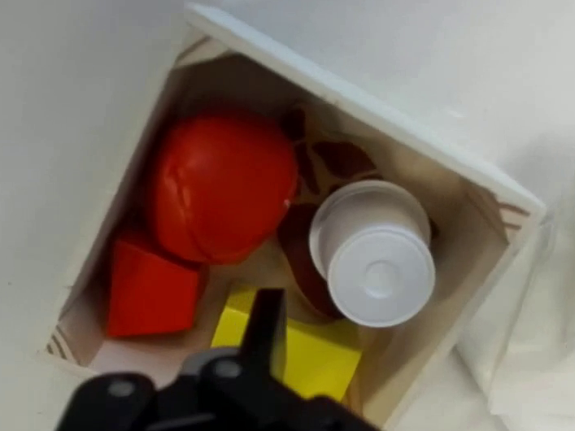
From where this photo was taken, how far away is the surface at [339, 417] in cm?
Roughly 9.2 cm.

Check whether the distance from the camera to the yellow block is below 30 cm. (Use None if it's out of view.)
Yes.

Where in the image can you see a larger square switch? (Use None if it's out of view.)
None

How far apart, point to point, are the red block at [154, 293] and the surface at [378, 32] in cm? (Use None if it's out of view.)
Roughly 13.6 cm.

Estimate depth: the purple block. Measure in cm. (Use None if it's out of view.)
None

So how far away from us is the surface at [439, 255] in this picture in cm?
Roughly 24.8 cm.

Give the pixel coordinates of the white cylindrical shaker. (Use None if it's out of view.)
[381, 276]

